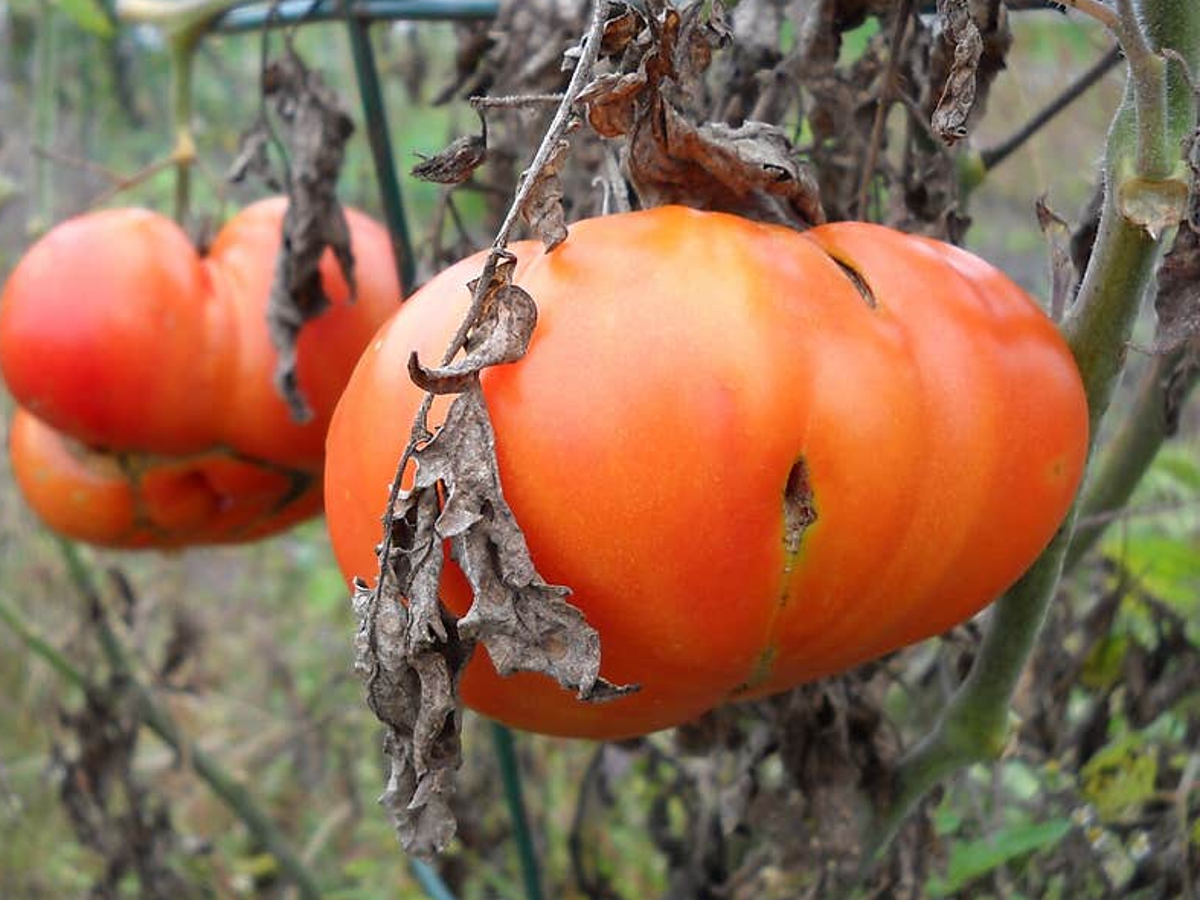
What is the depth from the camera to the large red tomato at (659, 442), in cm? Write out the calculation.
Opposite edges: (338, 567), (1062, 332)
Real span parallel to the image plane ≈ 10.3 cm
Span in pixels = √((1062 − 338)² + (567 − 332)²) = 761 px
Focal length ≈ 1990 px
Depth = focal length × real span ÷ span in pixels = 1990 × 10.3 ÷ 761 = 26.9 cm
